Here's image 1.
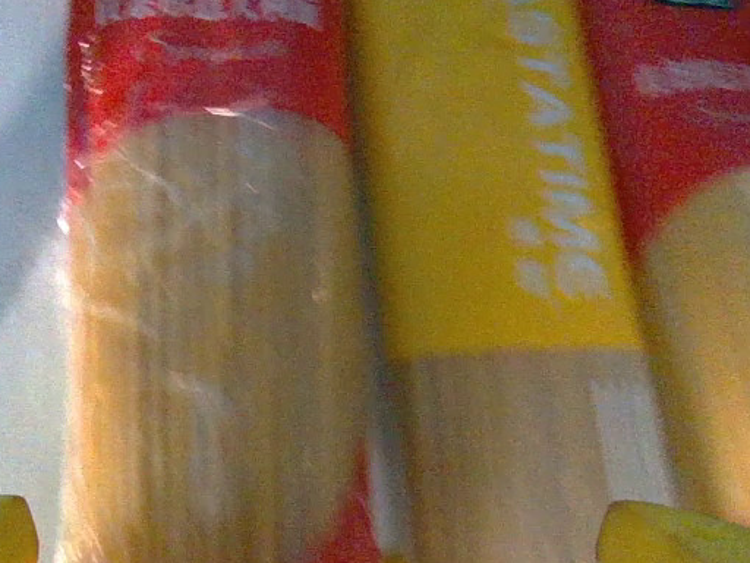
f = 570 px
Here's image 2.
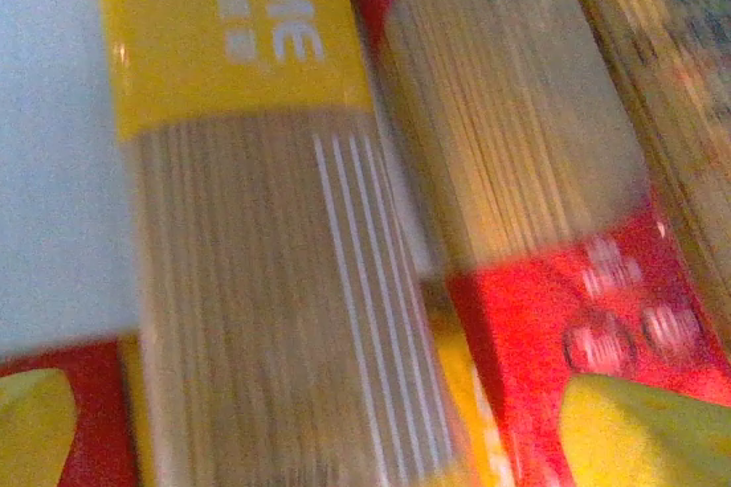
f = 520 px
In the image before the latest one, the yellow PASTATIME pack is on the right.
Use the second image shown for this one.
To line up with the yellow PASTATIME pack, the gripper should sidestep left.
